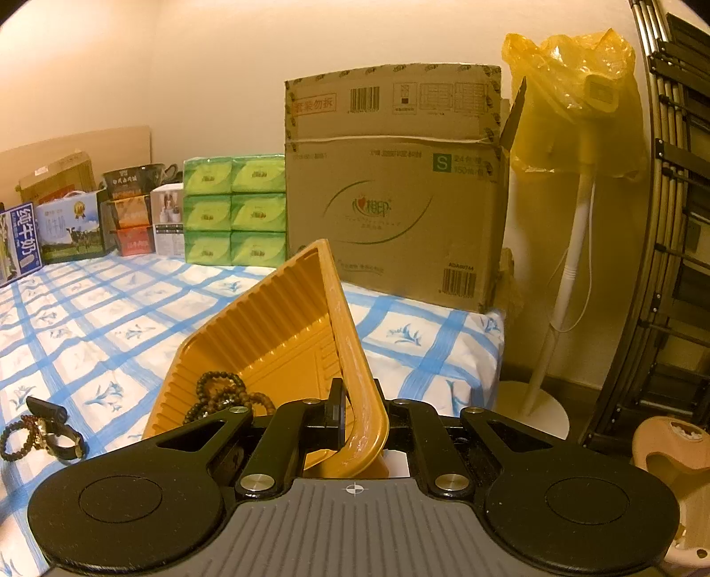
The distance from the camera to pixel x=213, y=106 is 50.2 inches.
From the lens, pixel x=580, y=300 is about 33.0 inches away.
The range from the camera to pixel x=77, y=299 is 20.3 inches.
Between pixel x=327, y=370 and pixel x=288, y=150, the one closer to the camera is pixel x=327, y=370.
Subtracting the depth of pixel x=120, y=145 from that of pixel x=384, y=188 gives -34.4 inches.
